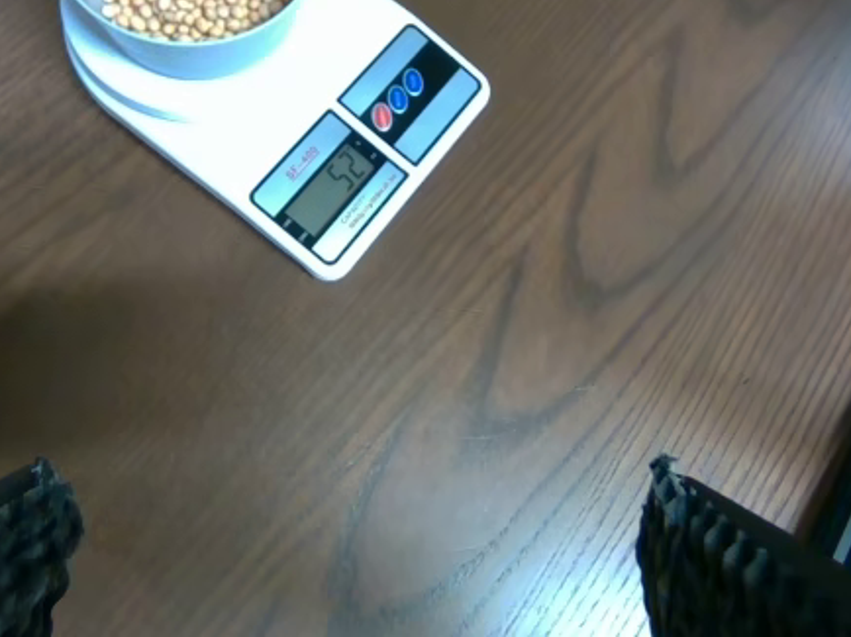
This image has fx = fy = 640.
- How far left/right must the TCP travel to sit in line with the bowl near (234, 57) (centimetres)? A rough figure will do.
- 6 centimetres left
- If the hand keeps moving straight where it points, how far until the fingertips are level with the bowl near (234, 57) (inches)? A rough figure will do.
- 9 inches
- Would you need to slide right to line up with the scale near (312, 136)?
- Nope
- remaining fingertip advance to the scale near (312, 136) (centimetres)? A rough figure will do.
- 26 centimetres
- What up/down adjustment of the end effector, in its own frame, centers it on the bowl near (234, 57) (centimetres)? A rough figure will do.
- 4 centimetres up
